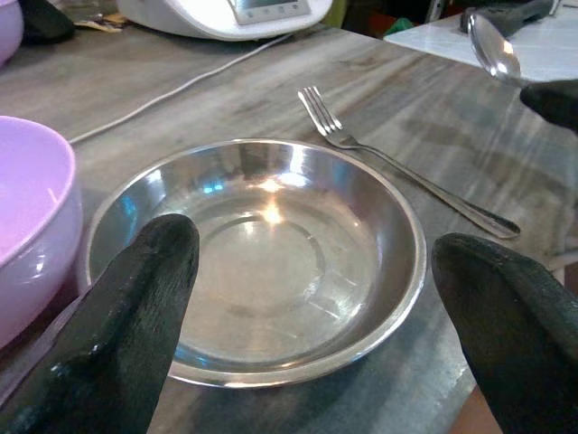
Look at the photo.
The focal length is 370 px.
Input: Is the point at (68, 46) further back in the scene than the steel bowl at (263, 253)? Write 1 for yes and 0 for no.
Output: 1
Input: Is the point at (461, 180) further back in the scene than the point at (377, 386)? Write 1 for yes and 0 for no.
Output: 1
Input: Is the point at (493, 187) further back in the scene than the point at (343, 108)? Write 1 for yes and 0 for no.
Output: 0
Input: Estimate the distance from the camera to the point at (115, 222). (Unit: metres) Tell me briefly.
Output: The point at (115, 222) sits about 0.179 meters away.
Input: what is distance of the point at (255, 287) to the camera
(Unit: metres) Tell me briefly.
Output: The point at (255, 287) sits about 0.194 meters away.
